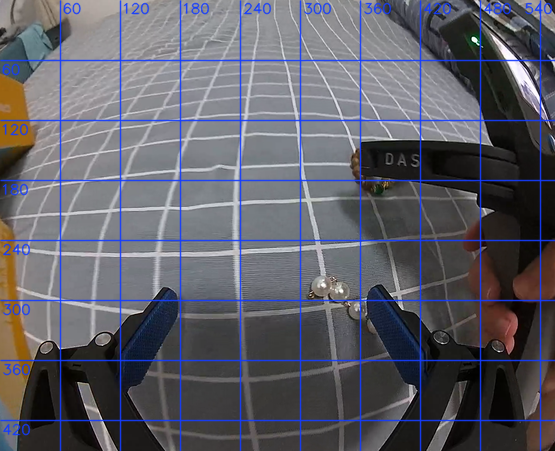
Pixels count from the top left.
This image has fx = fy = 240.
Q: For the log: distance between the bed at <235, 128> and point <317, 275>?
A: 14.8 centimetres
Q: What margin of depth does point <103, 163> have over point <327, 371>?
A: 6.1 centimetres
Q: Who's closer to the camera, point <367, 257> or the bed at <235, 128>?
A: point <367, 257>
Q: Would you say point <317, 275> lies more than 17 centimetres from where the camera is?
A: nope
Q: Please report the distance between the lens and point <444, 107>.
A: 29.2 centimetres
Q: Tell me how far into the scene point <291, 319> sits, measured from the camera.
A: 12.4 centimetres
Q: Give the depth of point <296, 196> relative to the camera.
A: 16.5 centimetres
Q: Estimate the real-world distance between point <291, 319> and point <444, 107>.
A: 41.6 centimetres
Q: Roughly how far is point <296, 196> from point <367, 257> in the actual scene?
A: 6.4 centimetres
